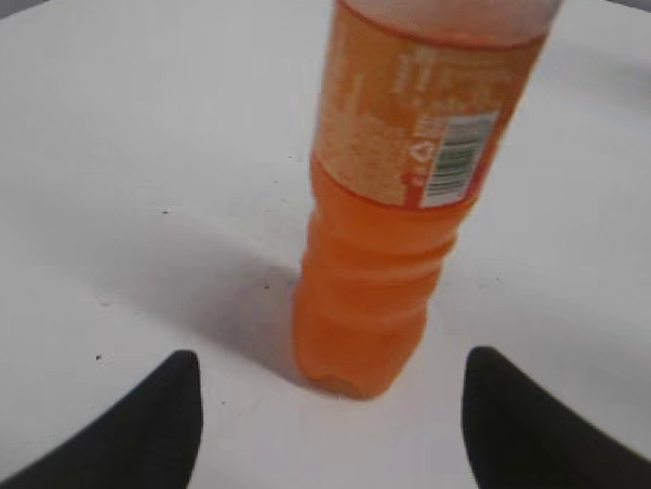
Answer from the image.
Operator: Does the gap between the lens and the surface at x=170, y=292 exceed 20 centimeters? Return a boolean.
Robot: true
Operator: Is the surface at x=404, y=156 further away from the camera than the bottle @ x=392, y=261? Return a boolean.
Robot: false
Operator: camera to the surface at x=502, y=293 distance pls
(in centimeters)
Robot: Close to 29.2 centimeters.
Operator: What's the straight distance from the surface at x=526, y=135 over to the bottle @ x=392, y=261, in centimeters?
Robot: 26.6 centimeters or so.
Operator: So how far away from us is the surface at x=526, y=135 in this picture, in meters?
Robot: Roughly 0.399 meters from the viewpoint.
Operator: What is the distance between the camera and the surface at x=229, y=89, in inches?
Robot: Roughly 15.6 inches from the viewpoint.
